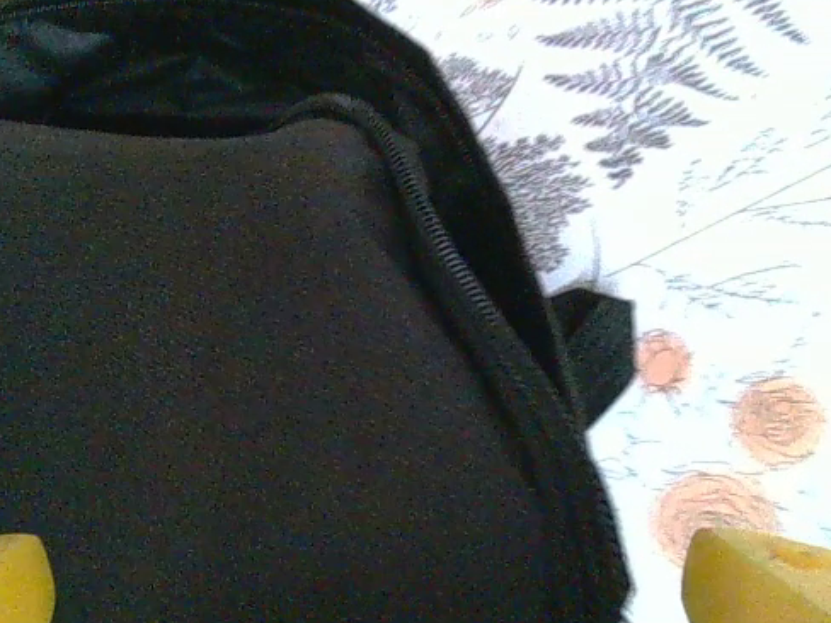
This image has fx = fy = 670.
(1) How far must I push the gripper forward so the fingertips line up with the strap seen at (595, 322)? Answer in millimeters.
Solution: 122 mm
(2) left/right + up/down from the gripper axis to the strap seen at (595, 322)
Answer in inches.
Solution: 3.0 in right and 0.9 in down
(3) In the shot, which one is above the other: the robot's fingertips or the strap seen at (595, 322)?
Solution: the strap seen at (595, 322)
